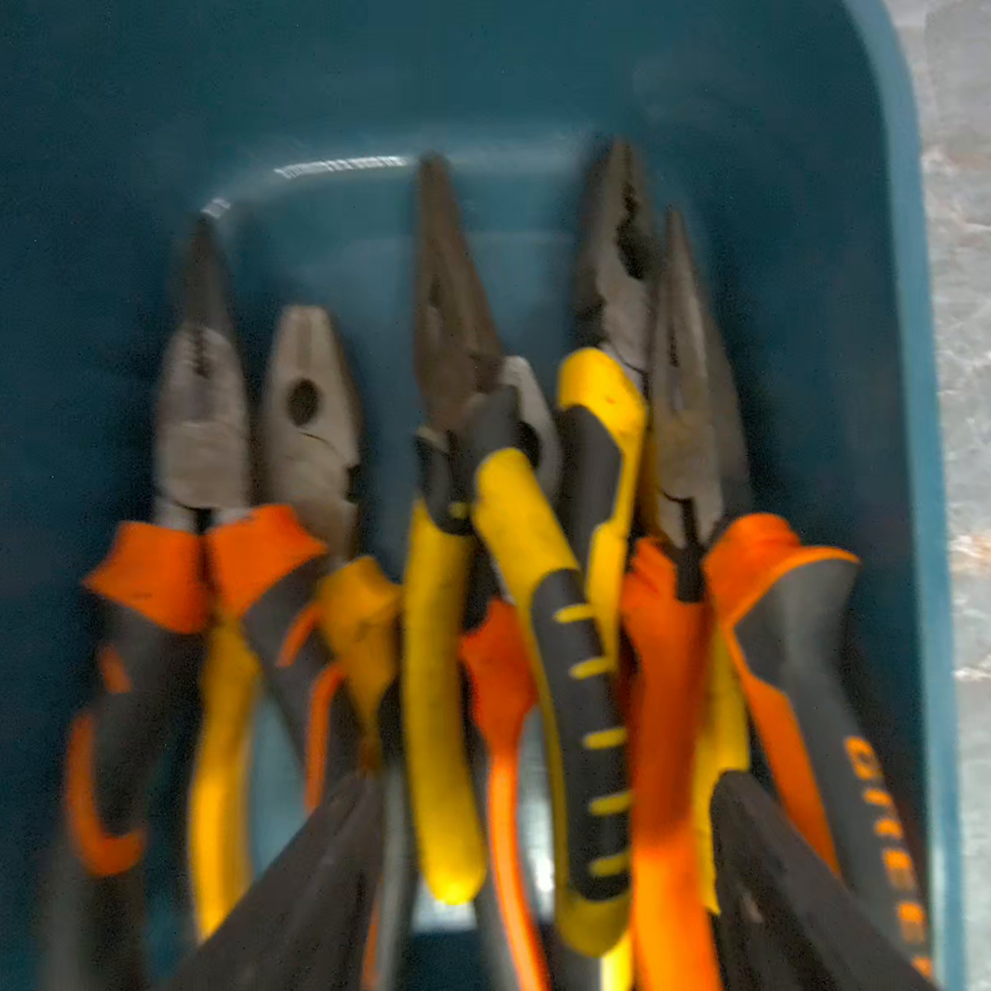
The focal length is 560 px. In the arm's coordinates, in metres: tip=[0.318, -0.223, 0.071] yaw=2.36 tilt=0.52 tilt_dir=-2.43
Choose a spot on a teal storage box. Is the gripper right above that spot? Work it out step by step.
Teal storage box: pixel (45, 129)
Going straight down, the gripper lands at: (534, 798)
Gap right in the image ≈ -0.091 m
Gap up in the image ≈ 0.113 m
Image right, in the arm's axes = (cos(yaw), sin(yaw)) = (cos(2.36), sin(2.36)) = (-0.710, 0.704)
Image up, in the arm's axes = (-sin(yaw), cos(yaw)) = (-0.704, -0.710)
Move = gap right × image right + gap up × image up = -0.091 × (-0.710, 0.704) + 0.113 × (-0.704, -0.710) = (-0.015, -0.144) m
Goal = tip + move = (0.318, -0.223) + (-0.015, -0.144) = (0.303, -0.367) m
Distance to move = √((-0.015)² + (-0.144)²) = 0.145 m
Lined up (within 0.02 m)? 0.145 ≥ 0.02, so no
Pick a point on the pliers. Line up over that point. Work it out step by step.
Pliers: pixel (480, 493)
Going straight down, the gripper lands at: (534, 798)
Gap right in the image ≈ -0.010 m
Gap up in the image ≈ 0.050 m
Image right, in the arm's axes = (cos(yaw), sin(yaw)) = (cos(2.36), sin(2.36)) = (-0.710, 0.704)
Image up, in the arm's axes = (-sin(yaw), cos(yaw)) = (-0.704, -0.710)
Move = gap right × image right + gap up × image up = -0.010 × (-0.710, 0.704) + 0.050 × (-0.704, -0.710) = (-0.028, -0.043) m
Goal = tip + move = (0.318, -0.223) + (-0.028, -0.043) = (0.290, -0.266) m
Distance to move = √((-0.028)² + (-0.043)²) = 0.051 m
Lined up before the move (within 0.02 m)? 0.051 ≥ 0.02, so no
